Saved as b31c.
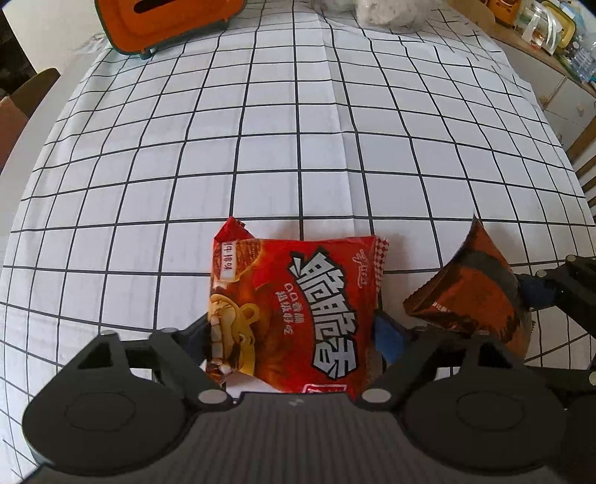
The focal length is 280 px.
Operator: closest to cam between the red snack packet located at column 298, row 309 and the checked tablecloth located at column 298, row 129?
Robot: the red snack packet
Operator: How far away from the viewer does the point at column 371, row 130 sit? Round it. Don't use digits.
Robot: eight inches
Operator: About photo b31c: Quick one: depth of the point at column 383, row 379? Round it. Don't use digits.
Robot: three inches
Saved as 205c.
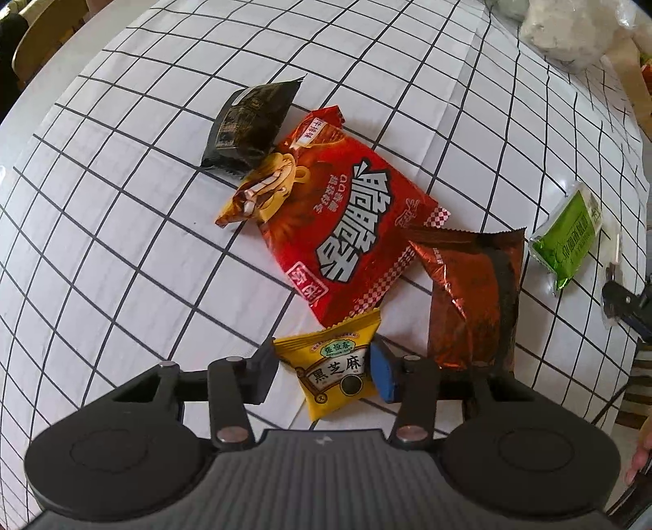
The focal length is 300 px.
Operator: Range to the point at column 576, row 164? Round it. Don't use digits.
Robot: nine inches
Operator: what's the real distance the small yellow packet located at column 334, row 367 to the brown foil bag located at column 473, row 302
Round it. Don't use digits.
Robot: three inches
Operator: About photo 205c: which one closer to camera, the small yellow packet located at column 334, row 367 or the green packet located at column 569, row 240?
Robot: the small yellow packet
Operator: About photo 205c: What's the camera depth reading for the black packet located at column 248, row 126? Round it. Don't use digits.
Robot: six inches
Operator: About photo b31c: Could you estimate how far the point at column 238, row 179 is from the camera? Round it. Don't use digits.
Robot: eight inches
